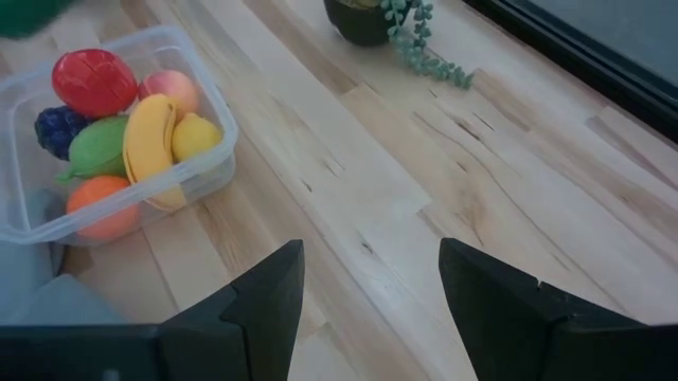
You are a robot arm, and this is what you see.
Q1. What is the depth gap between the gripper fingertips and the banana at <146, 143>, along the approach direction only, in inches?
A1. Looks like 6.5 inches.

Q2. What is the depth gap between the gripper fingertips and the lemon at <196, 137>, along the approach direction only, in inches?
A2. Looks like 7.5 inches.

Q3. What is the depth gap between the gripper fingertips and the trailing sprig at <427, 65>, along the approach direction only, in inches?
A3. Looks like 11.8 inches.

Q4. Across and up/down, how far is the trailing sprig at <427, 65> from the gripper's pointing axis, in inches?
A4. It's 3.3 inches to the right and 2.2 inches up in the gripper's frame.

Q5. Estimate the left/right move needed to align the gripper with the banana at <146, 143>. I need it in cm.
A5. Maybe 16.1 centimeters to the left.

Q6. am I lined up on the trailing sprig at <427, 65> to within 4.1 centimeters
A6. no

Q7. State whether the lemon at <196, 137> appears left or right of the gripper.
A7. Left, no doubt.

